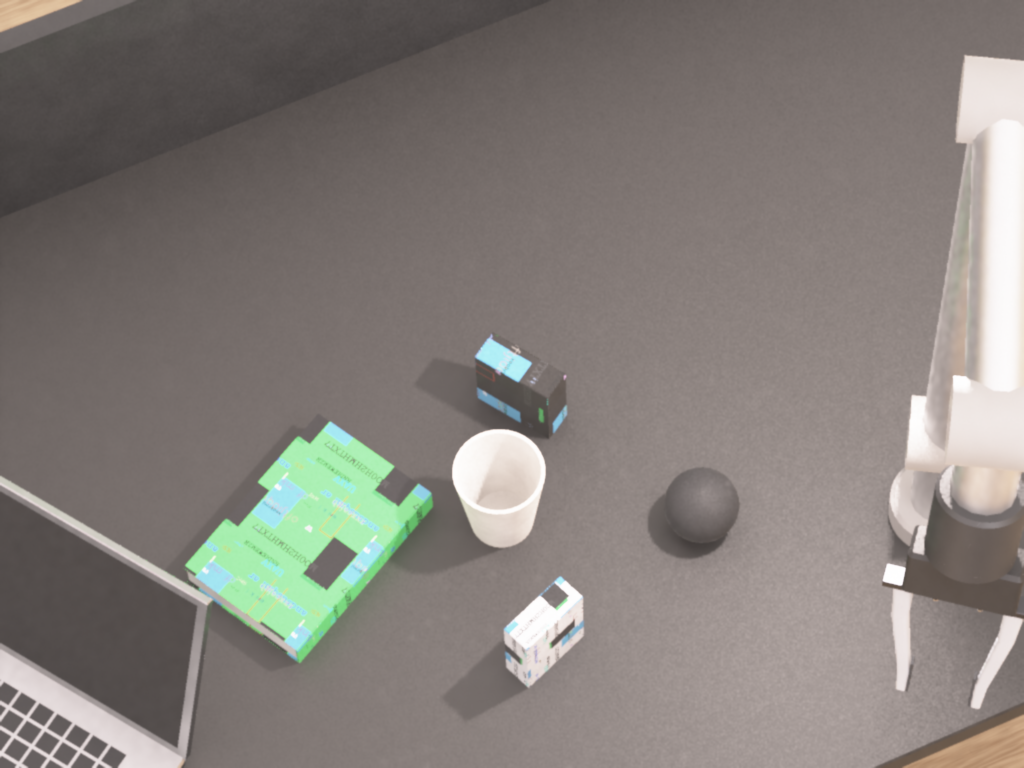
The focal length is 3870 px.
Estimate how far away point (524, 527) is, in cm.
340.4
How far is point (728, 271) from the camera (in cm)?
355.0
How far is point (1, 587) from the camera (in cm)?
332.9
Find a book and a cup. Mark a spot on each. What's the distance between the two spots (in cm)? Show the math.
Book: at (308, 537), depth ≈ 341.2 cm
Cup: at (499, 485), depth ≈ 344.6 cm
Offset across the image ≈ 17.4 cm
Depth offset = 344.6 - 341.2 = 3.4 cm
Distance = √(offset across the image² + depth offset²) = √(17.4² + 3.4²) = 17.7 cm
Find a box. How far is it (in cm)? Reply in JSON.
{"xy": [521, 385], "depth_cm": 341.4}
